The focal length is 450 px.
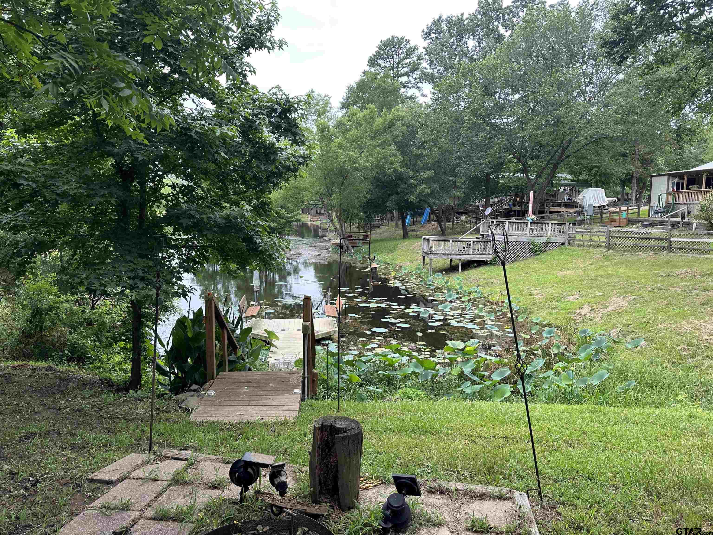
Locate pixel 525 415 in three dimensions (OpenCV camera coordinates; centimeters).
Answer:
(199, 174, 530)

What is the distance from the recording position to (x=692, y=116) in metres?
29.5

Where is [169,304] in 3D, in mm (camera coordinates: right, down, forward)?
(-3435, 678, 8250)

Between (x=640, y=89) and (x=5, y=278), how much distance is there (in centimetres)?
2856

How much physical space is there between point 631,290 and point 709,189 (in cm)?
1788

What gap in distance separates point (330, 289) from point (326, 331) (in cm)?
814

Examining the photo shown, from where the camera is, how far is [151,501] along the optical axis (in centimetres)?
298

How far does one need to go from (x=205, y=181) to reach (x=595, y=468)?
546 cm

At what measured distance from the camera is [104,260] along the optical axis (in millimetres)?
5238

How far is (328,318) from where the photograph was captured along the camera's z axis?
555 inches

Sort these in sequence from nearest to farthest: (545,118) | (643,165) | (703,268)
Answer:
1. (703,268)
2. (545,118)
3. (643,165)

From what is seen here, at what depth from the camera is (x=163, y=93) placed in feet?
18.6

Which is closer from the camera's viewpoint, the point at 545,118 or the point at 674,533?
the point at 674,533

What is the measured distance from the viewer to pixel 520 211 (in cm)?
3278

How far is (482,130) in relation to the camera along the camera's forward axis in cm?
2736

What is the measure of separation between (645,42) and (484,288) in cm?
933

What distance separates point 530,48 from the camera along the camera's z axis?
27281 mm

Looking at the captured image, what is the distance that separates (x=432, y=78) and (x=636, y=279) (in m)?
37.6

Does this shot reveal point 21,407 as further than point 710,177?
No

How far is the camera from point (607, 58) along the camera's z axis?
43.0 ft

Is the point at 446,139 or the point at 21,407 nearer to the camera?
the point at 21,407

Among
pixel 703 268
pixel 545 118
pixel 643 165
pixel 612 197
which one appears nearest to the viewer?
pixel 703 268

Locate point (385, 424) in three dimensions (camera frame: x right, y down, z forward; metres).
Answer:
(0.31, 1.72, 4.94)
